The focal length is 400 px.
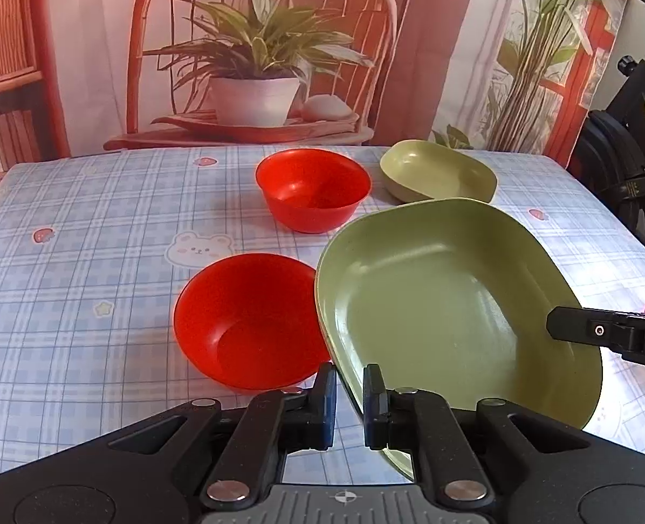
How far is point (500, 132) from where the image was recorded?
0.763 m

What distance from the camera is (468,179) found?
1.753 feet

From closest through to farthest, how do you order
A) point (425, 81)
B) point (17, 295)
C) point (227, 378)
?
1. point (227, 378)
2. point (17, 295)
3. point (425, 81)

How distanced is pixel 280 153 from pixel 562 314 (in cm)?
34.5

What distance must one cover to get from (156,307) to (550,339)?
305 mm

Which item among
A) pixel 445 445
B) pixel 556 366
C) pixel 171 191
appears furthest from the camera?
pixel 171 191

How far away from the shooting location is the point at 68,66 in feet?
1.592

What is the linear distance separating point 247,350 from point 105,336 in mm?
126

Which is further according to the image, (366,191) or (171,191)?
(171,191)

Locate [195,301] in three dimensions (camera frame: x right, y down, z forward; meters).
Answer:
(-0.094, 0.029, 0.287)

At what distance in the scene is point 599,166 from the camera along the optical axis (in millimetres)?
831

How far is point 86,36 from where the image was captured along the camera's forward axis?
46.4 cm

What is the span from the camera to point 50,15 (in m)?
0.416

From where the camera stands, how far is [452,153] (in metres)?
0.548

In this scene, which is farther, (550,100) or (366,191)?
(550,100)

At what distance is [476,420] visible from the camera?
88mm

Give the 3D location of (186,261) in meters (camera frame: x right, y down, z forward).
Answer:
(-0.132, -0.001, 0.377)

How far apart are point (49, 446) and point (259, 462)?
26.6 cm

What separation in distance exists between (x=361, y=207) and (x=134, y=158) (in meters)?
0.324

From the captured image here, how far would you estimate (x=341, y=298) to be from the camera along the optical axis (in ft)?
0.660

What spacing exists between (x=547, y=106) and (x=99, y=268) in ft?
2.809

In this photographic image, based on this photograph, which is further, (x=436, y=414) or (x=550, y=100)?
(x=550, y=100)

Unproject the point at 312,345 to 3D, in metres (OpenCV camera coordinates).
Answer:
(-0.008, 0.064, 0.308)
